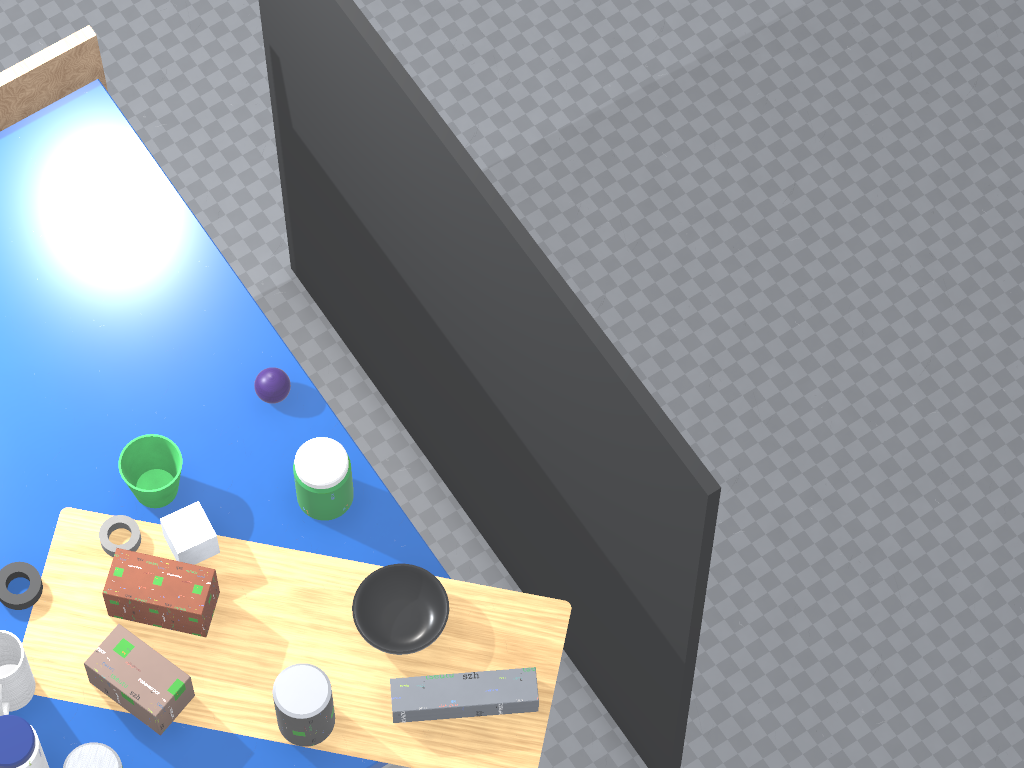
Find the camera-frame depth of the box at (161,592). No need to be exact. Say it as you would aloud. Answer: four hundred seventeen centimetres
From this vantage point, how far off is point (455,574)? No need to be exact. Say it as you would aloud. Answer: five hundred twenty-one centimetres
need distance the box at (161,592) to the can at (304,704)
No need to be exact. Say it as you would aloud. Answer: twenty-five centimetres
